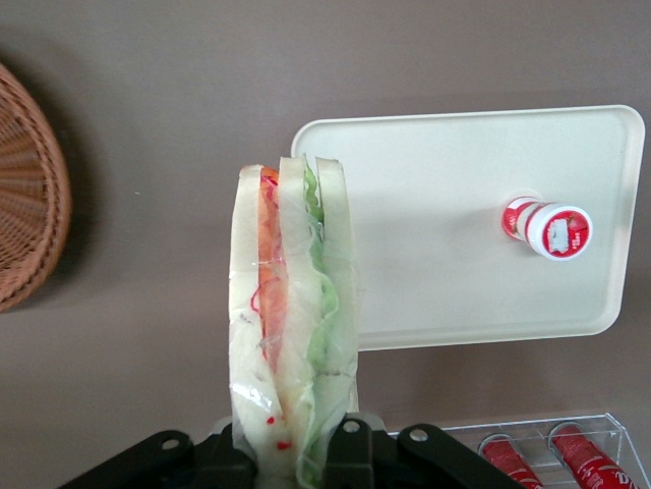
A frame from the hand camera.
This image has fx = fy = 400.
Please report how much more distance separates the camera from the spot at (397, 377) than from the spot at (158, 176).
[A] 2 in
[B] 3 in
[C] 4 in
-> B
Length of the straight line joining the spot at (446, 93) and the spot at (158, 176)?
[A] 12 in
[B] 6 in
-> A
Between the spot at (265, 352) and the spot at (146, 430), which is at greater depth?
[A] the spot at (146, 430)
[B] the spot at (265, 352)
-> A
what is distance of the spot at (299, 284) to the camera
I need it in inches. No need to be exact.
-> 4 in
